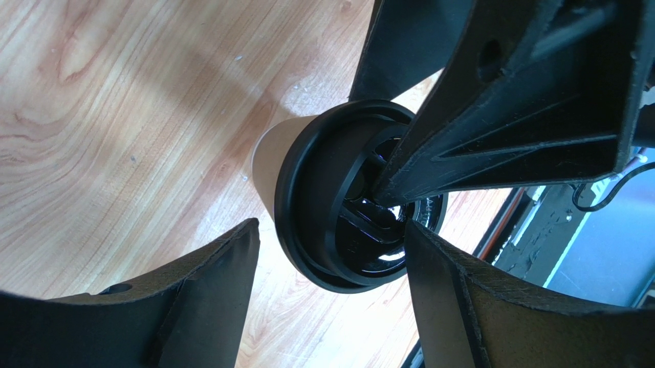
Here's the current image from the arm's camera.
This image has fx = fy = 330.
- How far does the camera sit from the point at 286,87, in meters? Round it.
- Somewhere near 0.22 m.
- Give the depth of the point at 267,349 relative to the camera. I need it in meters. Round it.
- 0.26 m from the camera.
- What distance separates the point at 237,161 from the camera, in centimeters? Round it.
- It's 21 cm away.
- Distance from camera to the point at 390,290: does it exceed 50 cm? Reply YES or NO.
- NO
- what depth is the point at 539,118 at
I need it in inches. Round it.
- About 4 in from the camera.
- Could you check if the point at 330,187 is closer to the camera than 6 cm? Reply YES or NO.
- NO
